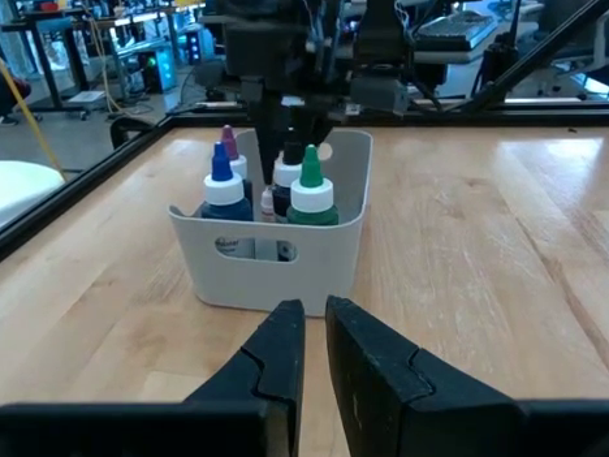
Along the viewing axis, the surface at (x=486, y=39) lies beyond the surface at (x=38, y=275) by 55.6 centimeters.
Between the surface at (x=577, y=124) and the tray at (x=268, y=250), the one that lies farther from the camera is the surface at (x=577, y=124).
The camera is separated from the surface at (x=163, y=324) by 30.6 centimeters.
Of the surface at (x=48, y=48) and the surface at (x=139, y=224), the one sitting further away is the surface at (x=48, y=48).
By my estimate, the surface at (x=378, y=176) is 53.2 centimeters from the camera.
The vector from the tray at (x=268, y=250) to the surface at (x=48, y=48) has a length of 445.0 centimeters.
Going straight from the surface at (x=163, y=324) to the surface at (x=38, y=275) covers 15.3 centimeters.
